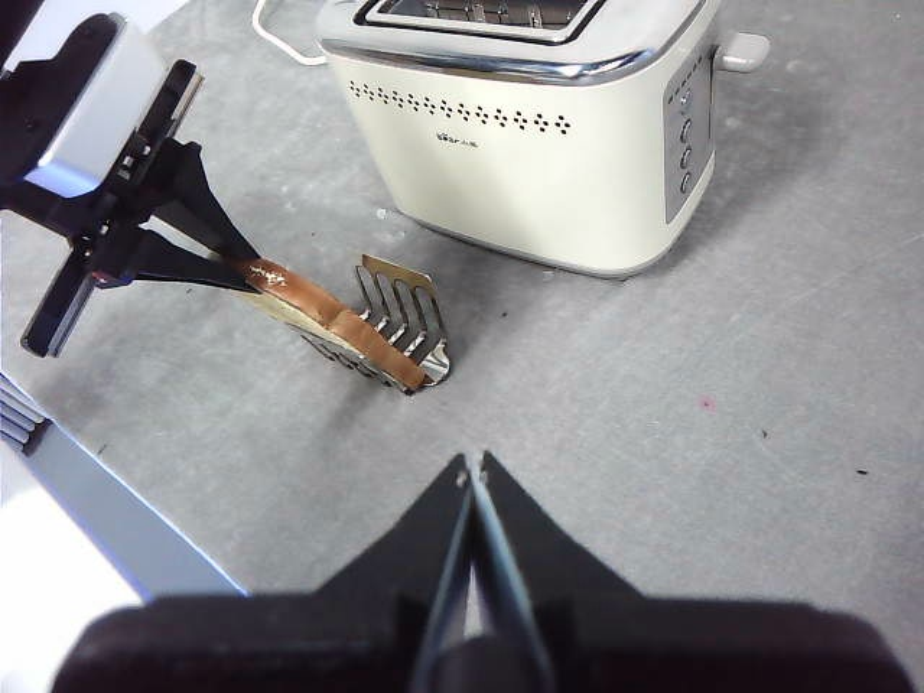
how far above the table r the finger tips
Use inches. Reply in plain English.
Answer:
The tool tip's height over the table is 10.3 inches.
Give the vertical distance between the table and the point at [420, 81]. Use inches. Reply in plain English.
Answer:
Measured up from the table, the point at [420, 81] is at 6.3 inches.
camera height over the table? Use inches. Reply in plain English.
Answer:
The lens's height over the table is 14.9 inches.
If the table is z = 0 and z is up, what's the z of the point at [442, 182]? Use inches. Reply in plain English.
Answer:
Relative to the table, the height of the point at [442, 182] is 3.0 inches.
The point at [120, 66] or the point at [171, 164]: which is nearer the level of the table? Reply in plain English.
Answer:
The one that's lower is the point at [171, 164].
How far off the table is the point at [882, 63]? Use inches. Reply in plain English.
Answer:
The point at [882, 63] is 0.0 inches above the table.
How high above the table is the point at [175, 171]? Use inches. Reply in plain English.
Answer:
The point at [175, 171] is 8.2 inches above the table.
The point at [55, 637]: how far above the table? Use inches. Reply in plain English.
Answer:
Relative to the table, the height of the point at [55, 637] is 0.0 inches.
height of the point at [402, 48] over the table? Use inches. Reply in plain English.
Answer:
The point at [402, 48] is 7.0 inches above the table.
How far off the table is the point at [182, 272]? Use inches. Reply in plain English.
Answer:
Measured up from the table, the point at [182, 272] is at 6.9 inches.
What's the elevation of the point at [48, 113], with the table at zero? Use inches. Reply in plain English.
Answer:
Measured up from the table, the point at [48, 113] is at 10.7 inches.
